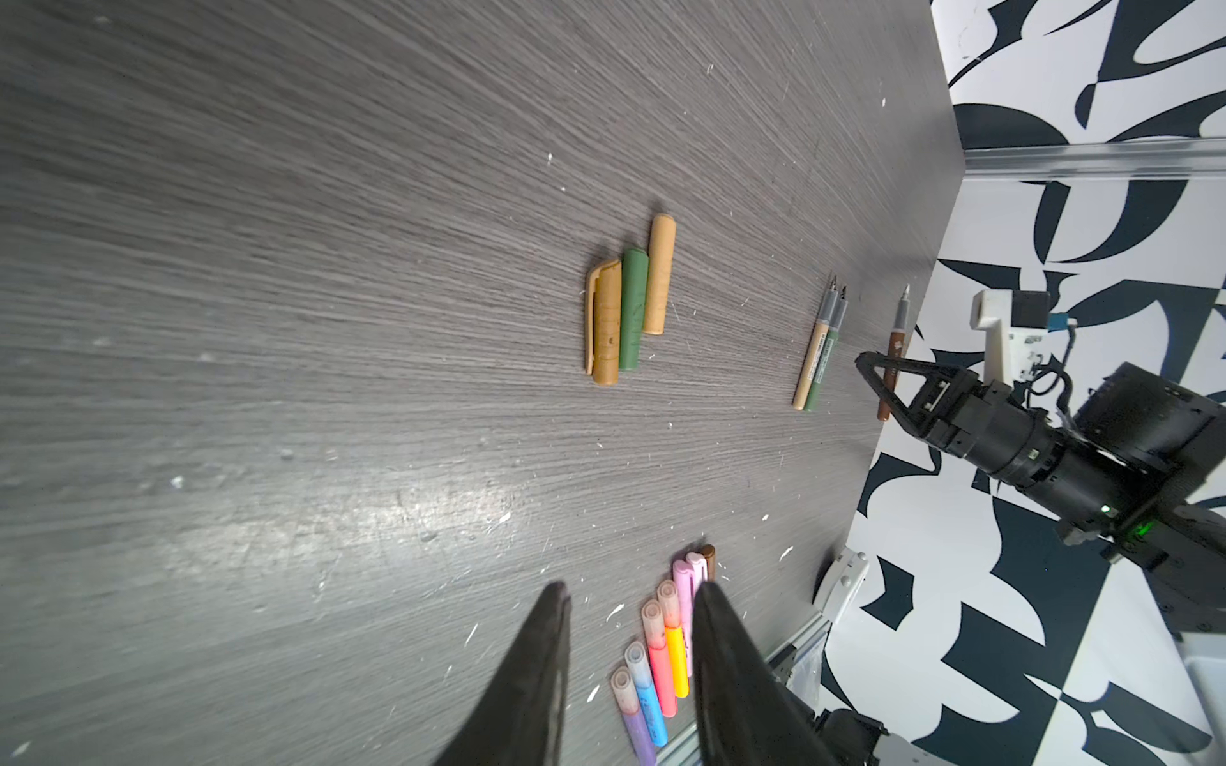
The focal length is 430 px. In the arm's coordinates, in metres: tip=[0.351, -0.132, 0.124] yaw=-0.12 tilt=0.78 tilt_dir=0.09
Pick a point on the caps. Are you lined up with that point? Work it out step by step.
Caps: at (633, 308)
Spot straight below the gripper: (427, 435)
Offset right in the picture ≈ 0.101 m
Offset up in the picture ≈ 0.036 m
Picture right, in the arm's axes = (cos(yaw), sin(yaw)) = (cos(-0.12), sin(-0.12)) = (0.993, -0.120)
Picture up, in the arm's axes = (-sin(yaw), cos(yaw)) = (0.120, 0.993)
Move = offset right * picture right + offset up * picture up = 0.101 * (0.993, -0.120) + 0.036 * (0.120, 0.993) = (0.105, 0.024) m
New position = tip + move = (0.351, -0.132) + (0.105, 0.024) = (0.456, -0.108) m
Length of the move = sqrt(0.105^2 + 0.024^2) = 0.108 m
Lined up (within 0.02 m)? 0.108 >= 0.02, so no
